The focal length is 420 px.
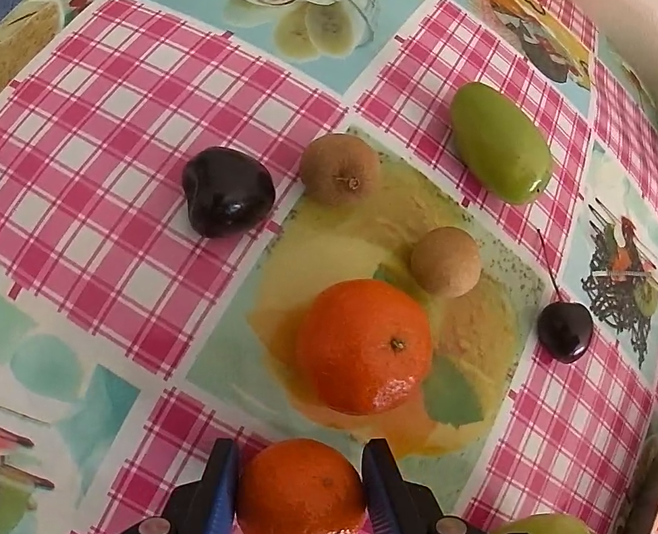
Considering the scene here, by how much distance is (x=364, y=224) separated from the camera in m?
0.153

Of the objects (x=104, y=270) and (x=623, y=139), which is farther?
(x=623, y=139)

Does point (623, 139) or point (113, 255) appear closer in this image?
point (113, 255)

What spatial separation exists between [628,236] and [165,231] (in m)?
0.262

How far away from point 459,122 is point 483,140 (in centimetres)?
1.4

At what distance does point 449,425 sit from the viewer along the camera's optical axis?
146 millimetres

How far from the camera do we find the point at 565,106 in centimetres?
22.1

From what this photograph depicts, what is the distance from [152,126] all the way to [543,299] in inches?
7.11

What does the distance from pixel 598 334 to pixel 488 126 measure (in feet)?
0.409

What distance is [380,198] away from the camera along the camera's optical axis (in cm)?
15.7

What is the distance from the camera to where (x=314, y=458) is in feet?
0.335

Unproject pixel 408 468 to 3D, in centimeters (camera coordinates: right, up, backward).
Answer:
(3.0, -7.2, -13.6)

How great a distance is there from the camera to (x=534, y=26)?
0.795 feet

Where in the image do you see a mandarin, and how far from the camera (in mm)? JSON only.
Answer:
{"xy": [301, 501], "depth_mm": 93}

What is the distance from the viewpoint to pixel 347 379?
0.108m

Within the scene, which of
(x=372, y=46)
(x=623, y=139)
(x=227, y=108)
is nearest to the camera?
(x=227, y=108)

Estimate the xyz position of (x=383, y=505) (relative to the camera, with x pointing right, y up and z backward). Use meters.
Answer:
(0.014, -0.057, -0.087)

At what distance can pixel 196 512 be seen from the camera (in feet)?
0.239
